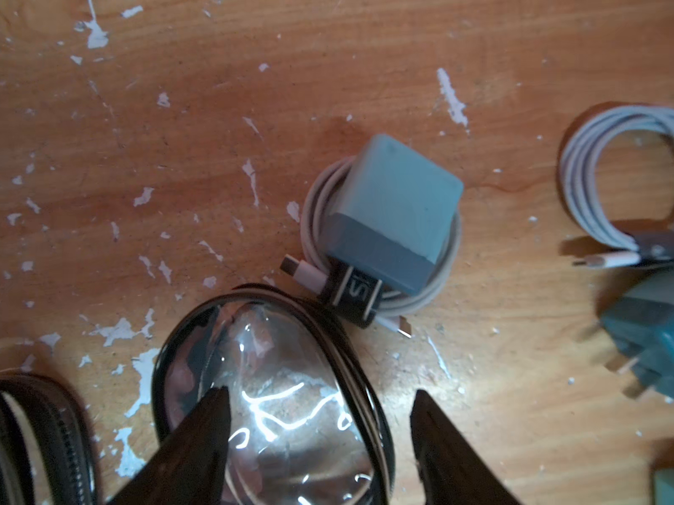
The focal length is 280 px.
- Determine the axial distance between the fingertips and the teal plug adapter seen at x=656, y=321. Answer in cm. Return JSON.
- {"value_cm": 2.4}
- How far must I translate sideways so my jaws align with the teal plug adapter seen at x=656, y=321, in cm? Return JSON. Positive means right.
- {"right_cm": 13.2}
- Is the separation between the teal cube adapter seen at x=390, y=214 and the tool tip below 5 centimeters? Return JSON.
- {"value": false}
